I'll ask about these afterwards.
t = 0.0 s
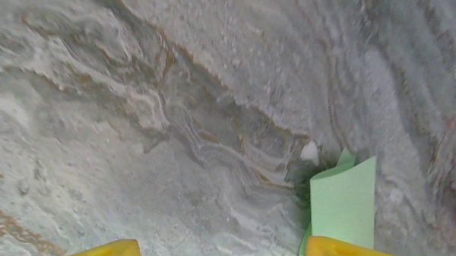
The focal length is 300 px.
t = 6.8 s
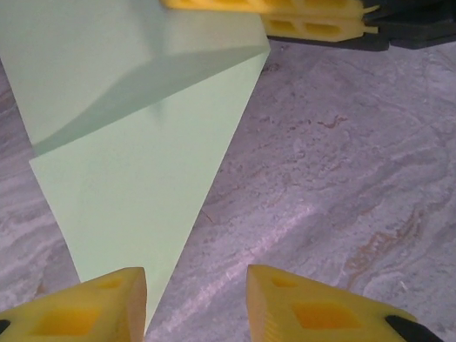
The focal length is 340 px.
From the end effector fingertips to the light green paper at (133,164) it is 4.9 cm.
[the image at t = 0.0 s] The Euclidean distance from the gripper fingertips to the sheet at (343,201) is 18.7 cm.
